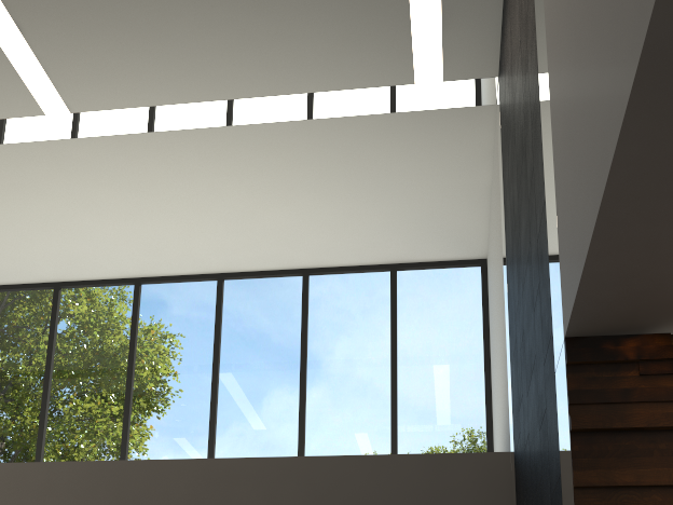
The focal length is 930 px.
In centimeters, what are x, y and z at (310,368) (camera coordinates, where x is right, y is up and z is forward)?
(-25, -110, 891)

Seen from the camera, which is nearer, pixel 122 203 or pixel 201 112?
pixel 201 112

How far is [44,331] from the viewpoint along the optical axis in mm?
9471

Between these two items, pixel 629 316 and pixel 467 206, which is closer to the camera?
pixel 629 316

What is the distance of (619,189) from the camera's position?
2.36m

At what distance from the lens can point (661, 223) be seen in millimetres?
2500

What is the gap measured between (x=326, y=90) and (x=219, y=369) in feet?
10.3

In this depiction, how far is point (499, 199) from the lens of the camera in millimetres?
6910

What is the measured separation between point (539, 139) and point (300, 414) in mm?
5198

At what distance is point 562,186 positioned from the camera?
321 cm

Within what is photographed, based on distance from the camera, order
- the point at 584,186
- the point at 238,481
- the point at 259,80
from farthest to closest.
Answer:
the point at 259,80 → the point at 238,481 → the point at 584,186

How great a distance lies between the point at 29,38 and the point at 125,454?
3.89m

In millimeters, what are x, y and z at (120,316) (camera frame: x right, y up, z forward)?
(-2190, -638, 9439)

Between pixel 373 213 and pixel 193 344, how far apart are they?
223cm

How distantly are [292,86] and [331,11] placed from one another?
0.78 metres

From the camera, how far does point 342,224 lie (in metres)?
8.68

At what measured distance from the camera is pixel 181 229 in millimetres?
8765

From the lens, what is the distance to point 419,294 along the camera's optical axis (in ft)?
30.0

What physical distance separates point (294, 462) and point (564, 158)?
3.50 m

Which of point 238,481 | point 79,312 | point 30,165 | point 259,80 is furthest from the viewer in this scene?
point 79,312

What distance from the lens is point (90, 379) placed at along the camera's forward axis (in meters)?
9.14

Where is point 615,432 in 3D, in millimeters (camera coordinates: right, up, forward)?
(894, -569, 2961)

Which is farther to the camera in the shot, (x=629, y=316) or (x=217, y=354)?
(x=217, y=354)
